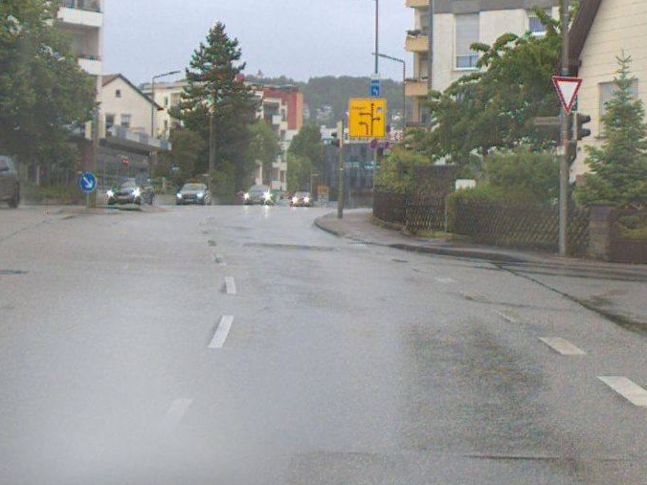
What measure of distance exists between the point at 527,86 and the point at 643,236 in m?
10.7

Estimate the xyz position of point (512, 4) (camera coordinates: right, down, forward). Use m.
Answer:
(7.72, -9.32, 62.66)

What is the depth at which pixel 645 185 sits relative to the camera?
31.3m

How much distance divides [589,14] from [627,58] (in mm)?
1765

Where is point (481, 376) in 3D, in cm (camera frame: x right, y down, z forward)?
(124, 100, 1210)

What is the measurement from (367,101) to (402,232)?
937 inches

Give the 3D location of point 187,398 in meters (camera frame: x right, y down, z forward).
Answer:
(-0.93, 1.02, 10.84)

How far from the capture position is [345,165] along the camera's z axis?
205 feet

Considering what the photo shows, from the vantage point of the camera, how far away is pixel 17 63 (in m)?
73.7

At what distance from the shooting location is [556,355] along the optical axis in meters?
13.5

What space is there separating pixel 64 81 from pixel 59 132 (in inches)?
110

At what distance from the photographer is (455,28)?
6444 cm

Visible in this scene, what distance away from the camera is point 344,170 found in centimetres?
5137

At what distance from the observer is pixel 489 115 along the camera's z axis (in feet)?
136

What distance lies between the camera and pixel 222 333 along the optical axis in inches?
587

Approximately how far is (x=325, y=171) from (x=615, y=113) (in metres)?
31.3

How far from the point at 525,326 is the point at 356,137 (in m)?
46.7

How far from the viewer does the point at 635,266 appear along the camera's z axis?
2844cm
